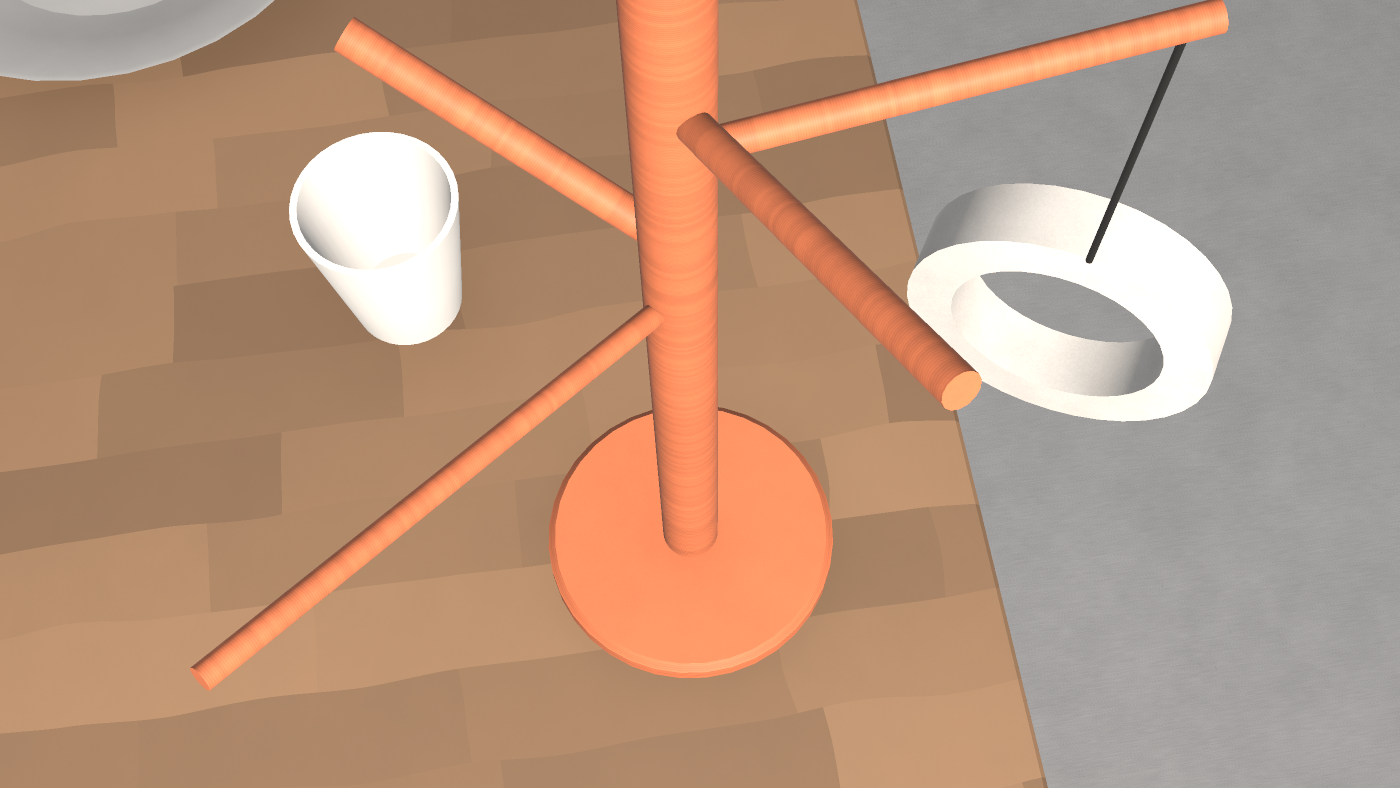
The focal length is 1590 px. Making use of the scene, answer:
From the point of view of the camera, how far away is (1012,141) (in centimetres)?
170.5

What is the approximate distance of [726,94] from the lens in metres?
0.759

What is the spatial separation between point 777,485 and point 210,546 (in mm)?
239

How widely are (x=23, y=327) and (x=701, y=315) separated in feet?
1.289

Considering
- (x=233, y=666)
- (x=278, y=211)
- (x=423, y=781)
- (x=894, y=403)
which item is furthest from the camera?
(x=278, y=211)

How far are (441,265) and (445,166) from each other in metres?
0.040

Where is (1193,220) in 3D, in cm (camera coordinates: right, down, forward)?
(51.7, -18.2, 166.1)

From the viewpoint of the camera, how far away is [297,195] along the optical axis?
0.643 meters

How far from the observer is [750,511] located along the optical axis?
2.146 ft

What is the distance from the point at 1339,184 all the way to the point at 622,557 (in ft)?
4.214

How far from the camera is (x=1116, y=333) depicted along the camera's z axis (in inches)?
63.22

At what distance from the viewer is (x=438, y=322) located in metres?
0.694

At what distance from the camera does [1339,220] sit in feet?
5.444

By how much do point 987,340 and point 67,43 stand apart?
47.0 centimetres

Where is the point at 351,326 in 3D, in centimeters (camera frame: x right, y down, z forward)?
(-15.6, -3.0, 70.8)

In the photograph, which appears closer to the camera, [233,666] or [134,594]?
[233,666]

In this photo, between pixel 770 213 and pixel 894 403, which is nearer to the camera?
pixel 770 213

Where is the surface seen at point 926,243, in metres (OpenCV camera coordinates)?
(0.079, -0.053, 0.555)

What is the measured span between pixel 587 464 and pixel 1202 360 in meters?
0.257

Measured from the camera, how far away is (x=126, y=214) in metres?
0.734

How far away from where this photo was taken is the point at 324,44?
30.48 inches

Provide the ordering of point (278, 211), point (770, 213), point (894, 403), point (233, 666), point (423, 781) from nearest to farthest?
point (770, 213), point (233, 666), point (423, 781), point (894, 403), point (278, 211)

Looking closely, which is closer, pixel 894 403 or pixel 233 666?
pixel 233 666
